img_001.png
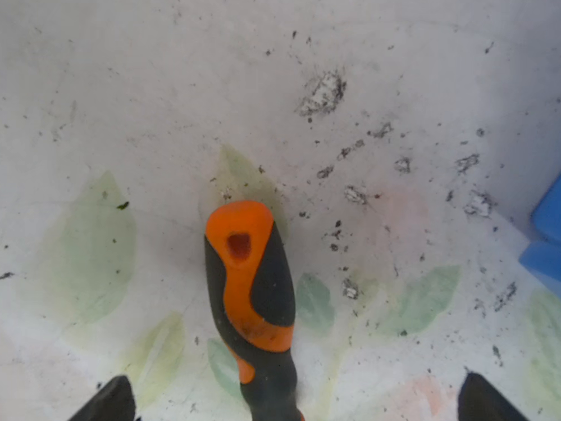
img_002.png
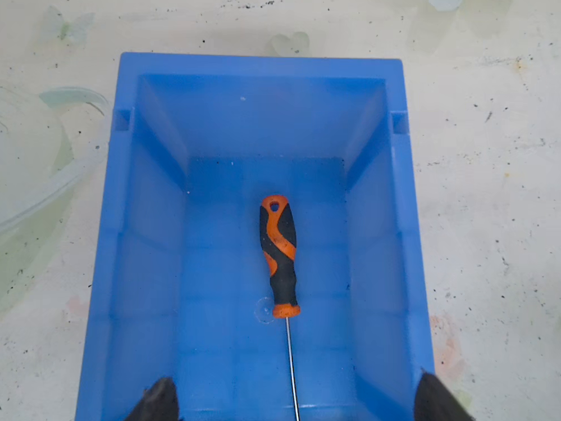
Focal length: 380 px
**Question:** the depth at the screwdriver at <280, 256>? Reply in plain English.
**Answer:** It's roughly 0.267 m from the lens.

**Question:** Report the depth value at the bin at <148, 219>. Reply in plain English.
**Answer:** 0.215 m, roughly.

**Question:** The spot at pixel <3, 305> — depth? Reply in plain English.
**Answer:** It's about 0.282 m away.

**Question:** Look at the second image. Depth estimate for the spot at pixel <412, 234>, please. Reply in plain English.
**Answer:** About 0.182 m from the camera.

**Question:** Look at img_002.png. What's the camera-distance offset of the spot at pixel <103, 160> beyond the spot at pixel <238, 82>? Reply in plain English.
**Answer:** The spot at pixel <103, 160> is farther by 0.102 m.

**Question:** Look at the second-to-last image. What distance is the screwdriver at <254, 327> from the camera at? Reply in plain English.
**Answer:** Depth: 0.111 m.

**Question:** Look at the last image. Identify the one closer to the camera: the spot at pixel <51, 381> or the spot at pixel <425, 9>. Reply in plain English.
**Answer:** The spot at pixel <51, 381> is in front.

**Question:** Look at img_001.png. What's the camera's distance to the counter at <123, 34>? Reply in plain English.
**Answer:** Estimated at 0.116 m.

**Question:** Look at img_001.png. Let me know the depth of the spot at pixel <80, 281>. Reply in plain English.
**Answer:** It's 0.129 m away.

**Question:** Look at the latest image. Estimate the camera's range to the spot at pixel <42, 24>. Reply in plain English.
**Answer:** Estimated at 0.329 m.

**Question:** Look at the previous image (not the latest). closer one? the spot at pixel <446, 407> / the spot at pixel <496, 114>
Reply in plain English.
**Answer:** The spot at pixel <496, 114> is closer to the camera.

